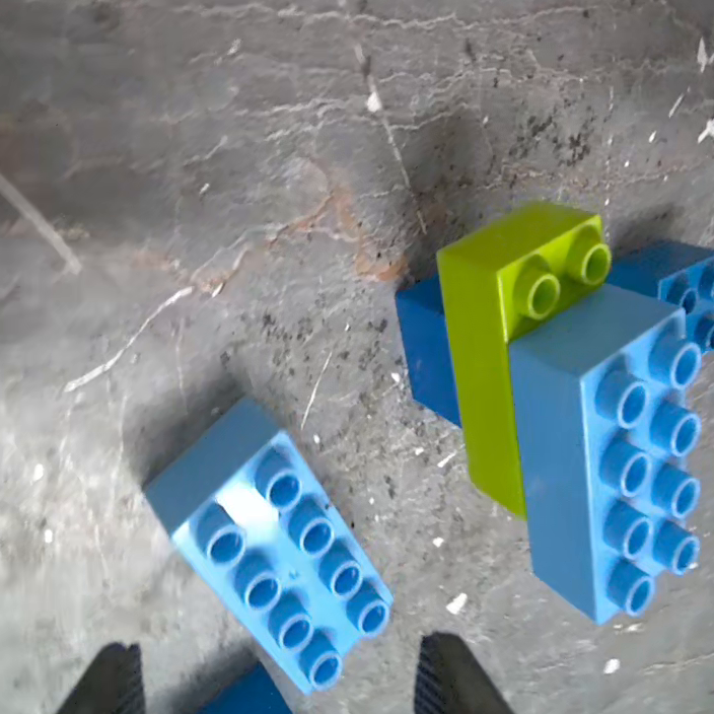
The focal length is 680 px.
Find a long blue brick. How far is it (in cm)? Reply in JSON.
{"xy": [418, 303], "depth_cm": 17.1}
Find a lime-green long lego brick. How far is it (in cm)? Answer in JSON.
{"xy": [533, 261], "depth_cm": 14.4}
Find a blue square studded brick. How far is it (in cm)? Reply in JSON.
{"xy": [250, 518], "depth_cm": 14.7}
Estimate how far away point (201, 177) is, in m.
0.143
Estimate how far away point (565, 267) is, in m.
0.148
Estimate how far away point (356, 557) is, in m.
0.165
